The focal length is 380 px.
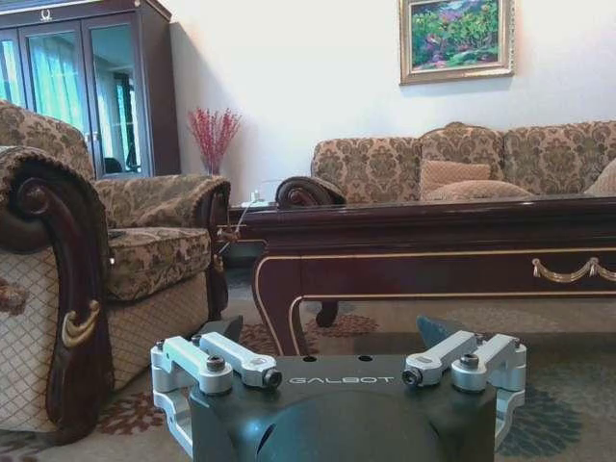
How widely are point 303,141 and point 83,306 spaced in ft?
7.69

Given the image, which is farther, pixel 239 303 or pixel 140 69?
pixel 140 69

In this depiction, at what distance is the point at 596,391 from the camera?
39.21 inches

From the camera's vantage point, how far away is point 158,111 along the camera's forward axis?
2864mm

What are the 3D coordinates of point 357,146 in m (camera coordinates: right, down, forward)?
(0.340, -0.627, 2.668)

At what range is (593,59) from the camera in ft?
8.62

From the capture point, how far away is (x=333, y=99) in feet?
9.64

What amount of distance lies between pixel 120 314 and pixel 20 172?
473mm

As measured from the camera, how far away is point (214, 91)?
3.08 meters

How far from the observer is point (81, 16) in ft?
9.02

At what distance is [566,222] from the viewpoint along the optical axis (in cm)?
76.9

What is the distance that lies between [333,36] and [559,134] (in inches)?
68.76

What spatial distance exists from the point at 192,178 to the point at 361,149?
1396 mm

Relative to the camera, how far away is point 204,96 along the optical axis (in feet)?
10.16

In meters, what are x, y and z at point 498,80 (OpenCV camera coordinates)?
(1.377, -1.135, 2.743)

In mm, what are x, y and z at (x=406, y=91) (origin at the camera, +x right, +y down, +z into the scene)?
(735, -1087, 2851)

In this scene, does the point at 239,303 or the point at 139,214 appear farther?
the point at 239,303

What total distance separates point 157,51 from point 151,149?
779 millimetres

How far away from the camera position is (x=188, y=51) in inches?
121.55

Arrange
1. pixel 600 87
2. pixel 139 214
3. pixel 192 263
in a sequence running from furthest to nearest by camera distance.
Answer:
pixel 600 87
pixel 139 214
pixel 192 263

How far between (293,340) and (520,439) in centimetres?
54.2

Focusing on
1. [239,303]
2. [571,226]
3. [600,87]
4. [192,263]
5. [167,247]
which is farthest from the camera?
[600,87]
